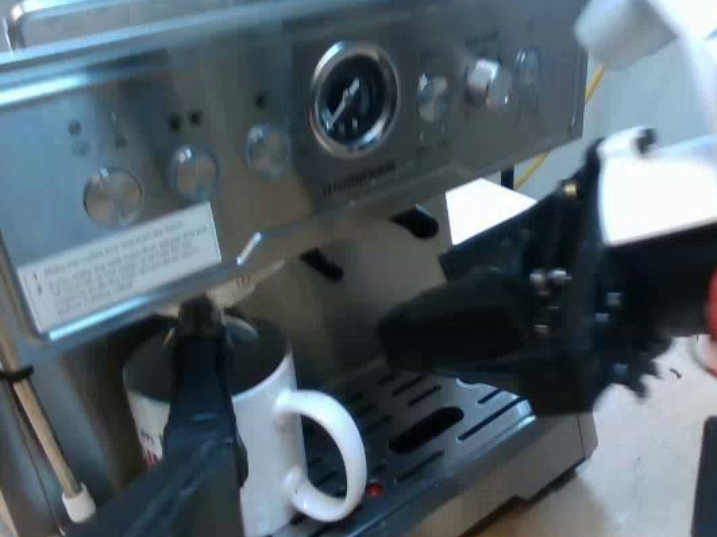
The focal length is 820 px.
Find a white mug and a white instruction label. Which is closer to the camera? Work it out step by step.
White mug: at (277, 490), depth ≈ 42.0 cm
White instruction label: at (85, 278), depth ≈ 28.0 cm
Comparison: 28.0 < 42.0
Closer: white instruction label
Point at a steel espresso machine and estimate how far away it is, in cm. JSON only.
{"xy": [220, 126], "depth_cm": 29.2}
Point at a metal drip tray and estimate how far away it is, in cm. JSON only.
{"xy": [454, 447], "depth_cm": 48.5}
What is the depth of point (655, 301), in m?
0.254
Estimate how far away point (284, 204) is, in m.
0.324
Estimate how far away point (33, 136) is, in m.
0.250
